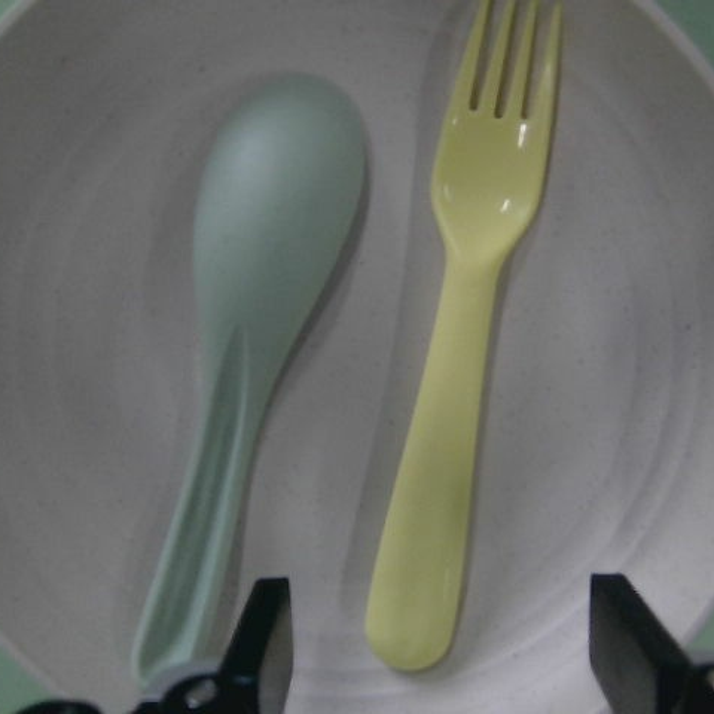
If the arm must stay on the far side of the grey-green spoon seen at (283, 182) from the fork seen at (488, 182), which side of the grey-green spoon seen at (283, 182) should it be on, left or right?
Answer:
left
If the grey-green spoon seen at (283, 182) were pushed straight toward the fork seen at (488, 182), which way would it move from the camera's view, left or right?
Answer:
right
